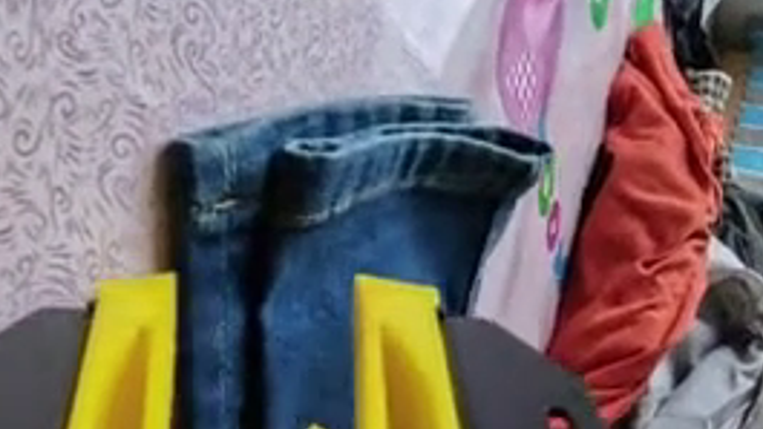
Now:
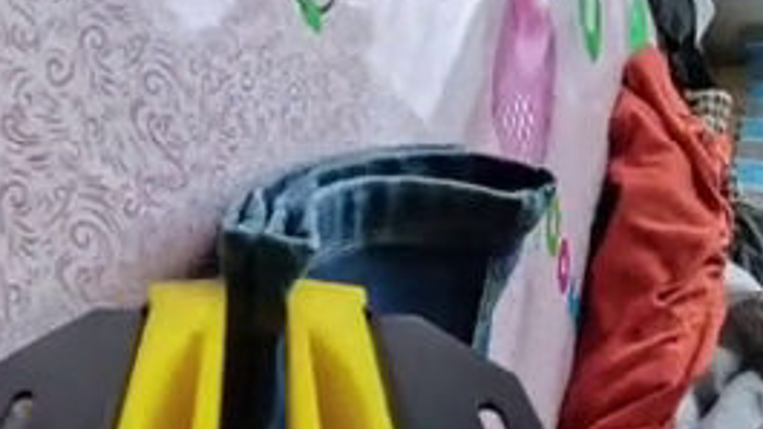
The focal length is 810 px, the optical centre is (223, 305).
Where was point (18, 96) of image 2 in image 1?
[73, 15]
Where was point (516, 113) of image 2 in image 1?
[519, 74]
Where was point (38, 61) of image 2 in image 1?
out of view
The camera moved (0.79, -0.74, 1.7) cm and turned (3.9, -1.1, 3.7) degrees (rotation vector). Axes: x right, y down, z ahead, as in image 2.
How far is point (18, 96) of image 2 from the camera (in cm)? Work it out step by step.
Match in image 1: (73, 15)
Lens distortion: too large to triangulate
Estimated depth ~ 15.7 cm
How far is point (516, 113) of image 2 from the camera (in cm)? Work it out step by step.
Match in image 1: (519, 74)
Lens distortion: too large to triangulate
Estimated depth ~ 42.6 cm
